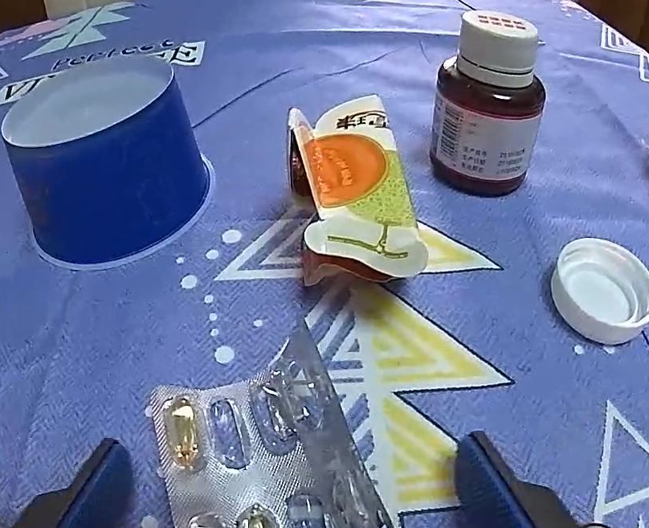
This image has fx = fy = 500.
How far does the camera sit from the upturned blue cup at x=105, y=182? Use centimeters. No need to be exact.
16
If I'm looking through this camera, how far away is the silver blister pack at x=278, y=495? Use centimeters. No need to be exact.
12
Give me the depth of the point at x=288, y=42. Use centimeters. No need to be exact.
32
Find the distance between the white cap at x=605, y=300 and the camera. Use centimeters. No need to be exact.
15
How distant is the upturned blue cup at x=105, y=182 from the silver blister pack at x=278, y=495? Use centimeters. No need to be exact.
11
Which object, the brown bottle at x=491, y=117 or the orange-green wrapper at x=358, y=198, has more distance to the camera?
brown bottle
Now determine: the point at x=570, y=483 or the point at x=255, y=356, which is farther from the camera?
point at x=255, y=356
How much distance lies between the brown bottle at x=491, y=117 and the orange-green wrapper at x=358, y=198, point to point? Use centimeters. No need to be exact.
7
